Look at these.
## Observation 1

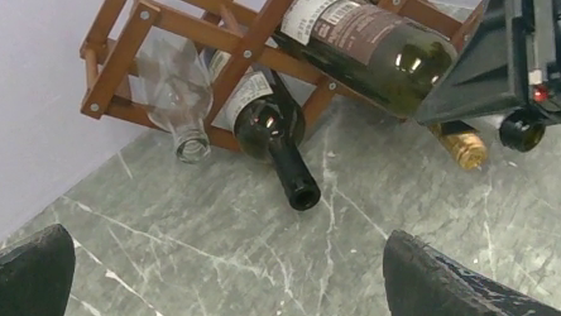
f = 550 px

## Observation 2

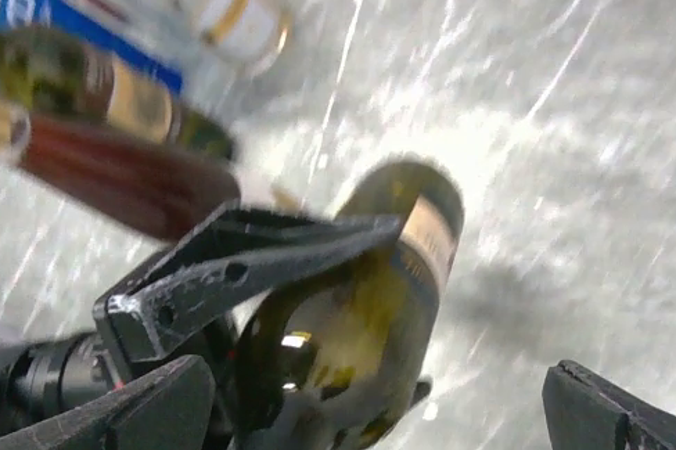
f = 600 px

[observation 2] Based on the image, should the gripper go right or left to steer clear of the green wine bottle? right
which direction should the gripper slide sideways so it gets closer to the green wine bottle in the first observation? right
